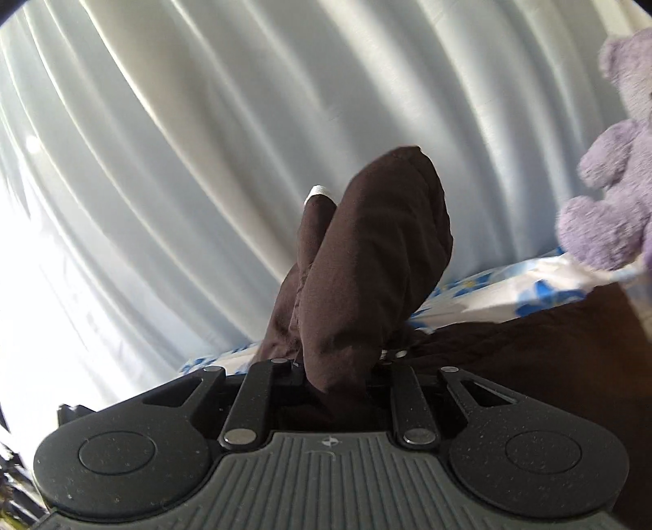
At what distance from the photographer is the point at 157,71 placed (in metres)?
0.40

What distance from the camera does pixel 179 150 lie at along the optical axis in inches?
18.70

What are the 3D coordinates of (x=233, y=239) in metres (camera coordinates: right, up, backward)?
(-0.214, 0.079, -0.619)

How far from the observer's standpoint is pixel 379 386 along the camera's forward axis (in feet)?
0.28

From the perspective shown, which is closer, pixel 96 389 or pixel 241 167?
pixel 241 167

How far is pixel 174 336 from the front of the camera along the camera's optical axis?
862 millimetres

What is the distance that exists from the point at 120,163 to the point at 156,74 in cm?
23.0

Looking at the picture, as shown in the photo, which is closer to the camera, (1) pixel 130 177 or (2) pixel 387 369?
(2) pixel 387 369

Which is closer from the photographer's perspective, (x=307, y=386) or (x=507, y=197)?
(x=307, y=386)

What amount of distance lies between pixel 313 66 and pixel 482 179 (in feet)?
1.18

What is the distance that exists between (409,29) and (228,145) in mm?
379

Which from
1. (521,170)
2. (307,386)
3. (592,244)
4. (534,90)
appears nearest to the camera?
(307,386)

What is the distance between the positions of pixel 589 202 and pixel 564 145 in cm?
20.4

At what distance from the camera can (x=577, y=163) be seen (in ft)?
1.35

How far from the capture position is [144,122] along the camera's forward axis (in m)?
0.47

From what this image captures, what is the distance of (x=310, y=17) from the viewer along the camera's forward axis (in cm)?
36.1

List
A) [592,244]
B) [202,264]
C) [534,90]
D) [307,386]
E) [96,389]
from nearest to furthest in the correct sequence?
1. [307,386]
2. [592,244]
3. [534,90]
4. [202,264]
5. [96,389]

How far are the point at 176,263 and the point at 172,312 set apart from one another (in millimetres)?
205

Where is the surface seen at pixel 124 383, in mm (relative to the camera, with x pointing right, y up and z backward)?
(-783, -396, -880)

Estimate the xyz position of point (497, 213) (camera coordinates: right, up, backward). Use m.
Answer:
(0.319, 0.124, -0.523)

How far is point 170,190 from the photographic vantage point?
1.835 ft

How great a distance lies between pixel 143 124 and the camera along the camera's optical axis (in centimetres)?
47.4

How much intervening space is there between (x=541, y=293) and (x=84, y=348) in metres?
1.30
